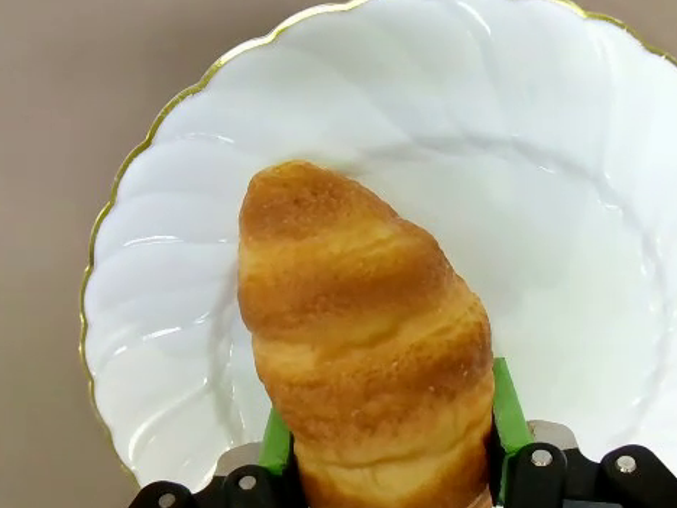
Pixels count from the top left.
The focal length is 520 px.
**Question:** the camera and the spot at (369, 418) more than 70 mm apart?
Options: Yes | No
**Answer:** Yes

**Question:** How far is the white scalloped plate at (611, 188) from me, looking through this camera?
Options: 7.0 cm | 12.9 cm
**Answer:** 12.9 cm

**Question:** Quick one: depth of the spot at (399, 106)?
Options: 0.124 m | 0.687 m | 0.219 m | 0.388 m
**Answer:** 0.124 m

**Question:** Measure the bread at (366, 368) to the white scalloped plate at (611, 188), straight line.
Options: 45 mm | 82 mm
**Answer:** 82 mm

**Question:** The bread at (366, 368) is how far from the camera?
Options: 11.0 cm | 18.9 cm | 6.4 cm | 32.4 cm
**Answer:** 11.0 cm

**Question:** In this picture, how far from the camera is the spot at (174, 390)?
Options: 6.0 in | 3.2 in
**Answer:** 6.0 in

